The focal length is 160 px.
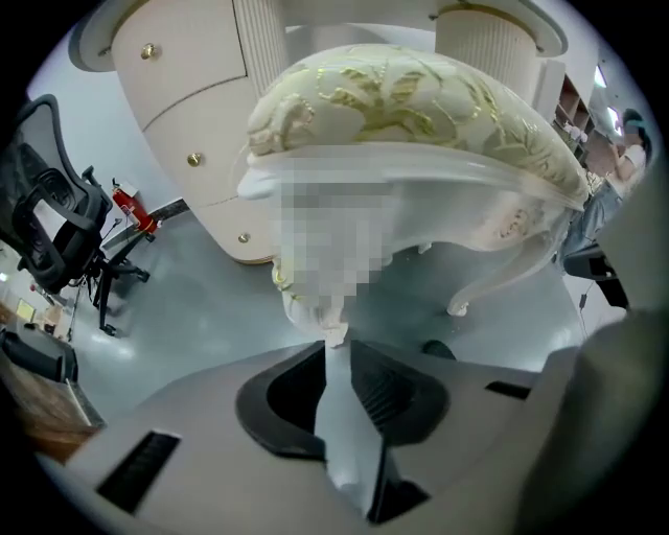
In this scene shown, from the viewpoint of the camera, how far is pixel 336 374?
33.6 centimetres

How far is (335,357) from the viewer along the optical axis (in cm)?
35.6

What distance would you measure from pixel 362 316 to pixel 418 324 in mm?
158

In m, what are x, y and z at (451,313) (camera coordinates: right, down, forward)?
(0.324, 0.133, 0.375)

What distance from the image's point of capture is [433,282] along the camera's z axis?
1.440ft

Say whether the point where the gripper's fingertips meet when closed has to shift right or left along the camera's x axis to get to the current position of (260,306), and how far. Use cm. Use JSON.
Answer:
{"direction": "left", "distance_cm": 22.1}

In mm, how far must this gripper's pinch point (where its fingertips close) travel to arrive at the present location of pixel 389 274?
387

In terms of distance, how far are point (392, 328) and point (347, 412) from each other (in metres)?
0.24

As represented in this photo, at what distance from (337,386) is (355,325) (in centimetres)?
15.8

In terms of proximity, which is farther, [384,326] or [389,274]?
[389,274]

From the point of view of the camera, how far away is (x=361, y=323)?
399mm

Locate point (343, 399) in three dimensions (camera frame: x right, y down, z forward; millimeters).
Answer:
(19, 319, 311)

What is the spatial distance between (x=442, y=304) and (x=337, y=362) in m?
0.34

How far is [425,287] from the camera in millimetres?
433

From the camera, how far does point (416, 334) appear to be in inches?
14.68

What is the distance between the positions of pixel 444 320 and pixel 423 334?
80 mm

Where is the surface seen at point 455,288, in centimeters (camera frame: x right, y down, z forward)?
(37.5, 6.9, 42.3)

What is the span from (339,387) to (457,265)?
516mm

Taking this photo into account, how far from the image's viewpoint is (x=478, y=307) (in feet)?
1.26

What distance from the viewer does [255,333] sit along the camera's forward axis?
1.267 feet

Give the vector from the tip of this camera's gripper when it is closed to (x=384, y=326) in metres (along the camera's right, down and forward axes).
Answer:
(0.120, 0.104, 0.281)

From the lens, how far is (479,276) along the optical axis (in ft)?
1.41
